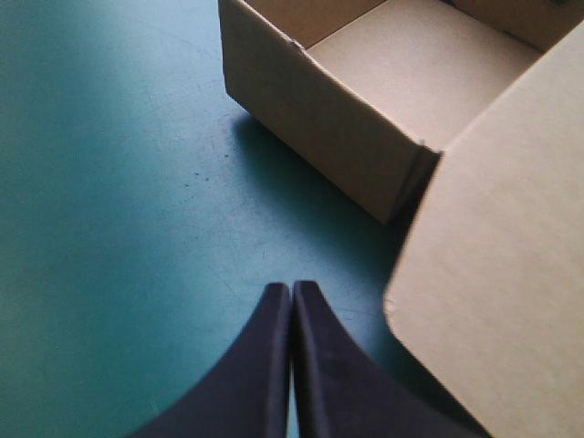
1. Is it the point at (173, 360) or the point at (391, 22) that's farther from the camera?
the point at (391, 22)
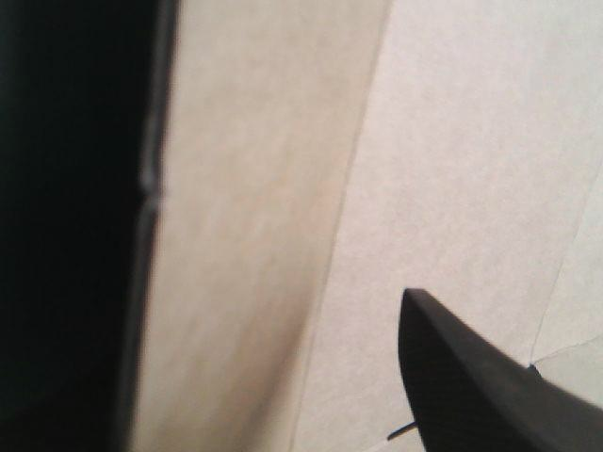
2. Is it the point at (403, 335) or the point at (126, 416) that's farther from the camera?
the point at (403, 335)
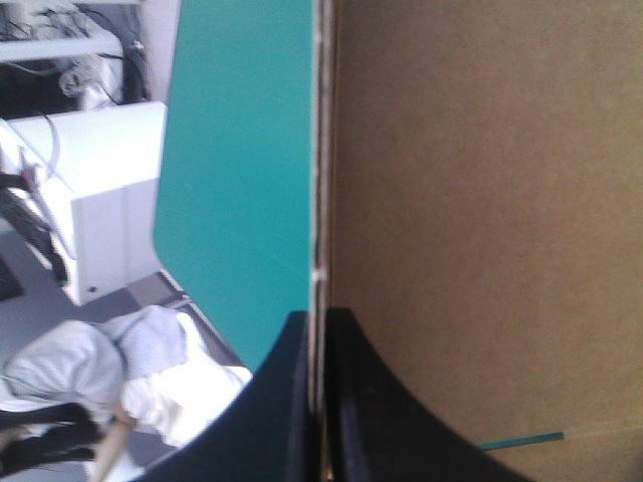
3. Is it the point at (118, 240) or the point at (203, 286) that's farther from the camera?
the point at (118, 240)
